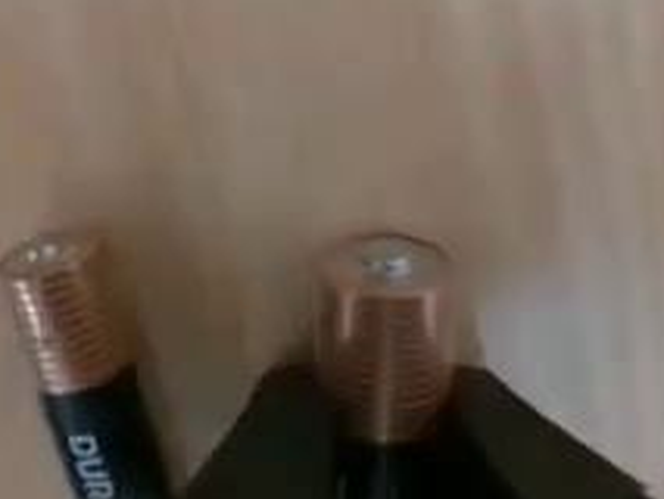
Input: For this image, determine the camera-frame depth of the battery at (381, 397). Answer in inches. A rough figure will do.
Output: 4 in.
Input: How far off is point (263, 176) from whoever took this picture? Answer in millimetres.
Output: 91 mm.
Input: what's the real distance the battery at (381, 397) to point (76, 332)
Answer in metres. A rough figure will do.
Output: 0.03 m.
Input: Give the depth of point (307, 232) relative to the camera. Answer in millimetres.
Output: 93 mm.
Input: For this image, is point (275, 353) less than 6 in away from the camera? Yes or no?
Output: Yes.
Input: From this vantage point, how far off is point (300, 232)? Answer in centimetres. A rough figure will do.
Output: 9 cm.
